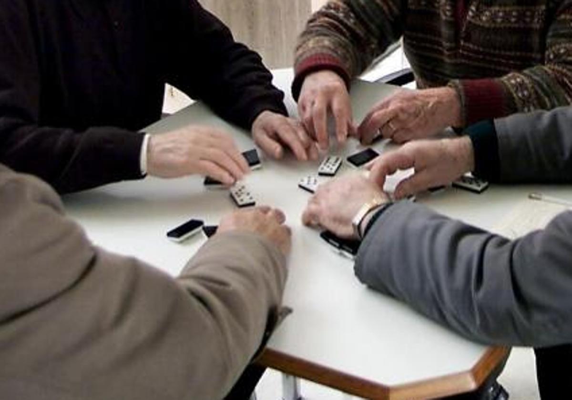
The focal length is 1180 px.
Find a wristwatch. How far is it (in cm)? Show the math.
Position in the image: (364, 213)
Edges: (353, 234), (377, 197)
Span in pixels = √((377 − 353)² + (234 − 197)²) = 44 px
Actual span ≈ 6.2 cm
Distance from the camera = focal length × actual span / span in pixels = 1180 × 6.2 / 44 = 166.3 cm
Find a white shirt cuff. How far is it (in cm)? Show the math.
Position in the image: (143, 155)
Edges: (142, 174), (146, 133)
Span in pixels = √((146 − 142)² + (174 − 133)²) = 41 px
Actual span ≈ 6.5 cm
Distance from the camera = focal length × actual span / span in pixels = 1180 × 6.5 / 41 = 187.1 cm
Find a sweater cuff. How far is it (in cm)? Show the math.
Position in the image: (485, 150)
Edges: (481, 121), (489, 180)
Span in pixels = √((489 − 481)² + (180 − 121)²) = 60 px
Actual span ≈ 9.3 cm
Distance from the camera = focal length × actual span / span in pixels = 1180 × 9.3 / 60 = 182.9 cm
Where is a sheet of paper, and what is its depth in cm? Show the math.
Position in the image: (528, 217)
Edges: (493, 231), (565, 205)
Span in pixels = √((565 − 493)² + (231 − 205)²) = 77 px
Actual span ≈ 11.3 cm
Distance from the camera = focal length × actual span / span in pixels = 1180 × 11.3 / 77 = 173.2 cm
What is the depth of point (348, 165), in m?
1.925
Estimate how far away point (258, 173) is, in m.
1.919
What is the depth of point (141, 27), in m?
2.140
